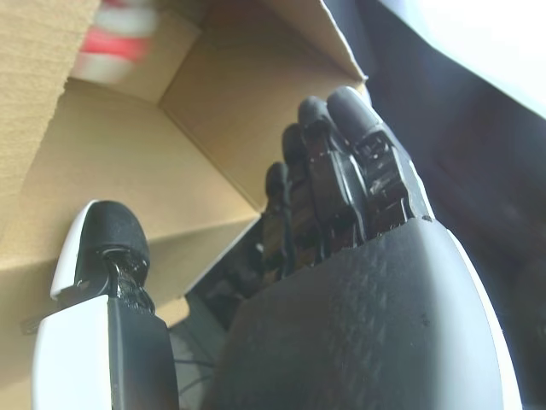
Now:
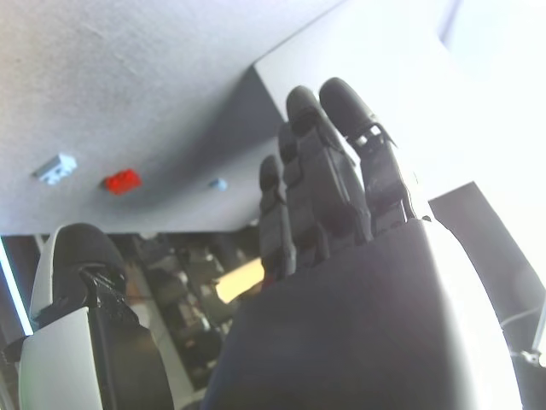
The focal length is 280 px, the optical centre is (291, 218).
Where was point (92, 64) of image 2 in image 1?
out of view
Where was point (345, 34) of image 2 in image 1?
out of view
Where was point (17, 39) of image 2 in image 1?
out of view
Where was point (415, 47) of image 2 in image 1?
out of view
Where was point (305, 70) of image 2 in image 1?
out of view
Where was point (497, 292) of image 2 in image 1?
out of view
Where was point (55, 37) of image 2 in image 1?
out of view
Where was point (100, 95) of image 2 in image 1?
out of view
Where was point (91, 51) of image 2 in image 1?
out of view
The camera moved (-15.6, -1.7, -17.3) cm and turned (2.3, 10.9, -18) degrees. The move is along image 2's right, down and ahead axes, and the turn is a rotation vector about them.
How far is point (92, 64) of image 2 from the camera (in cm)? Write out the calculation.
Same point in image 1: out of view, so can't triangulate
Estimated depth: about 19.1 cm
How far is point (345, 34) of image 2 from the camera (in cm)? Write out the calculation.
Same point in image 1: out of view, so can't triangulate
Estimated depth: about 24.8 cm
